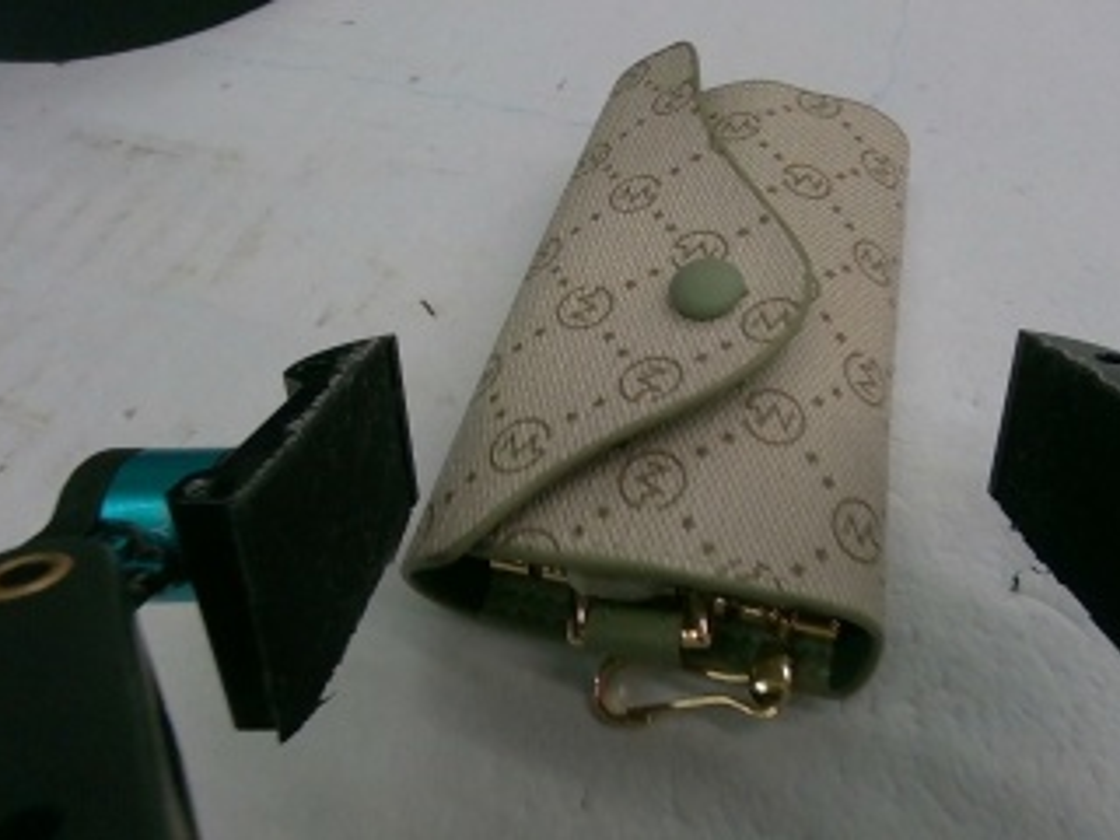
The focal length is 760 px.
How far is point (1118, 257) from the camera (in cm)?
14.7
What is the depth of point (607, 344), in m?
0.102
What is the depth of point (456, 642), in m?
0.111
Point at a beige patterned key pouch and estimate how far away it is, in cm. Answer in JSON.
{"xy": [652, 526], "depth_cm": 9.1}
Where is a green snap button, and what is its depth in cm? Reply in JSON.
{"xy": [708, 288], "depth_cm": 10.2}
